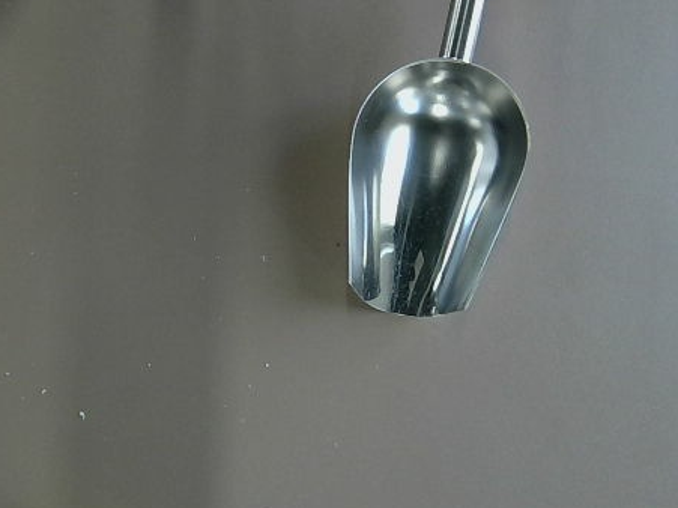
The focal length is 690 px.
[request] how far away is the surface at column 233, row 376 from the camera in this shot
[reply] 414 millimetres
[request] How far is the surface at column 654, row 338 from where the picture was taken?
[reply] 424 millimetres
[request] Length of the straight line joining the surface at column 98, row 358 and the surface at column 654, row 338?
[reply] 329 millimetres
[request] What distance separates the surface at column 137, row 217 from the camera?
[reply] 413 millimetres
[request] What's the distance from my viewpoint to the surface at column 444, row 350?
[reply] 419 millimetres
